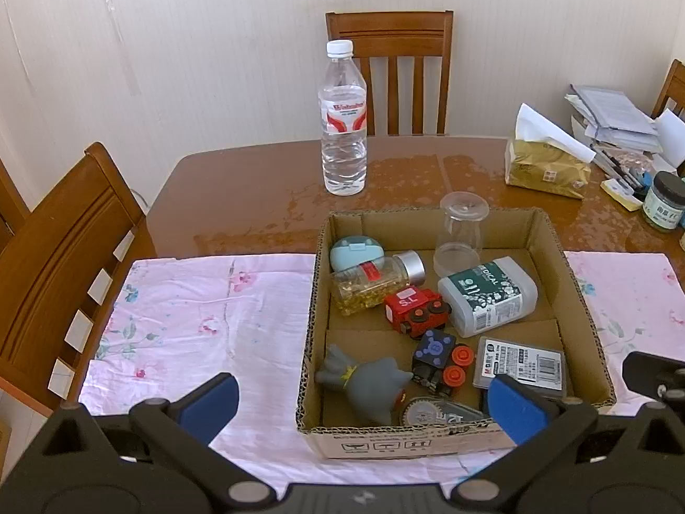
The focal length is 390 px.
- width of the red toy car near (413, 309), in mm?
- 56 millimeters.
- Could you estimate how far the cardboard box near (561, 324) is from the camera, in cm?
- 36.8 centimeters.
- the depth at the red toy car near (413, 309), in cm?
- 36.5 centimeters.
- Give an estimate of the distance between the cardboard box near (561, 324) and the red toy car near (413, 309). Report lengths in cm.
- 16.0 centimeters.
